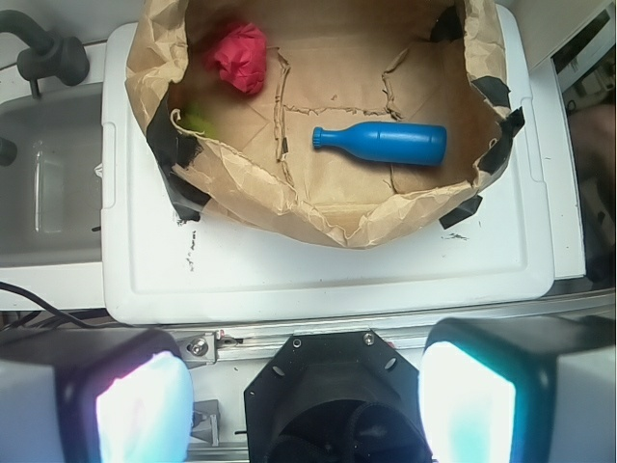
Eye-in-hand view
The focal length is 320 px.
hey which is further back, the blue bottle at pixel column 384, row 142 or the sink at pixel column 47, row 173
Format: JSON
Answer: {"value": "sink"}
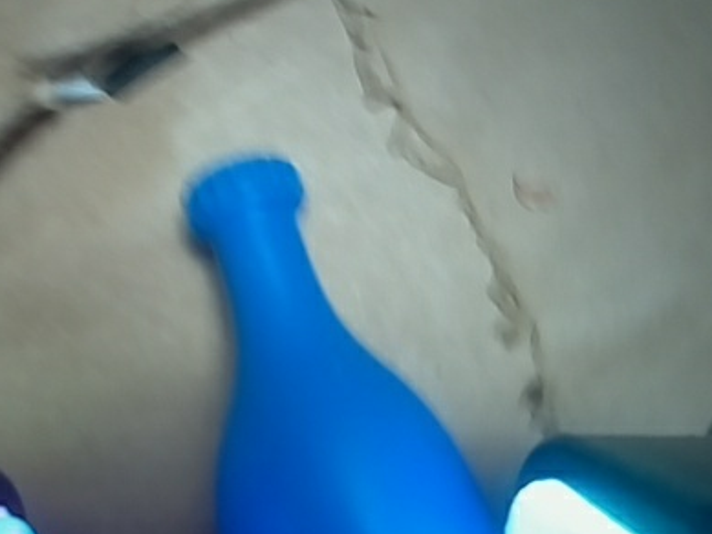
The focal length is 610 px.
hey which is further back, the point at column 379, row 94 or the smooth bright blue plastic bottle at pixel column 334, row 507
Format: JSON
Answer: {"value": "point at column 379, row 94"}
